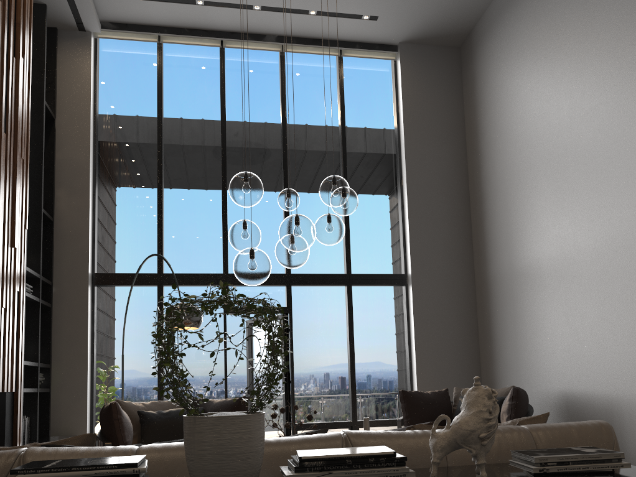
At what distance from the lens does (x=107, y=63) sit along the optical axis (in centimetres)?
800

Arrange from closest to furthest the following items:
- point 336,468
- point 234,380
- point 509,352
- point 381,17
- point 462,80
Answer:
1. point 336,468
2. point 509,352
3. point 381,17
4. point 462,80
5. point 234,380

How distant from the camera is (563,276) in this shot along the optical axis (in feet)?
19.1

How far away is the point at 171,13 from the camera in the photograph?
783 centimetres

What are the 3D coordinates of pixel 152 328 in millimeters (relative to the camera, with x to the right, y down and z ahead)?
(-2199, 1188, 7125)

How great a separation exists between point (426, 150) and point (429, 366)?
123 inches

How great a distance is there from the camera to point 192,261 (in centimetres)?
746

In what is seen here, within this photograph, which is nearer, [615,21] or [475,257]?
[615,21]

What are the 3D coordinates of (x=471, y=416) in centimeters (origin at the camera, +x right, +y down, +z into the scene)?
(43, 49, 146)

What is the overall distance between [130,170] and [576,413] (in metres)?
6.28

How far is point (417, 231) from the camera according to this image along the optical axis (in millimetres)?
7862

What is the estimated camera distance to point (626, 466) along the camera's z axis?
1448 mm

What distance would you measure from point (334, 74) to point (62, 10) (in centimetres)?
367

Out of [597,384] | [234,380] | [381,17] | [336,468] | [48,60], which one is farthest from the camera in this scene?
[234,380]

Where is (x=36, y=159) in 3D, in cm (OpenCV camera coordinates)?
(-335, -92, 671)

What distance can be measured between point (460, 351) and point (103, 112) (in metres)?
5.91

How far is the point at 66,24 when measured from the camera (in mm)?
7632

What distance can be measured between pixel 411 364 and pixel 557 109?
3.63m

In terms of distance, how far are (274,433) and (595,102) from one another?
5.43 m

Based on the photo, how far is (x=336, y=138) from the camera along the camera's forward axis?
27.3 feet

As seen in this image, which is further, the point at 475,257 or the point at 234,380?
the point at 234,380

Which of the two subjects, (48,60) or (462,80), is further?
(462,80)

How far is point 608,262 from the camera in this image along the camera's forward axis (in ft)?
16.9
